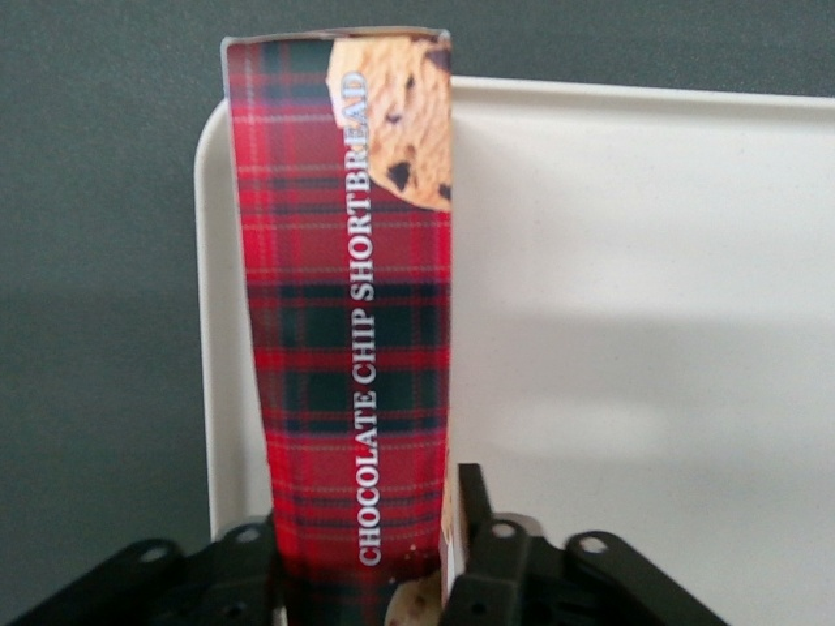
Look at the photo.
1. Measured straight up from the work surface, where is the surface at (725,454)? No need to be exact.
0 cm
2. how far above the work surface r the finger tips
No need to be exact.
3 cm
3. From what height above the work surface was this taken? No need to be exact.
18 cm
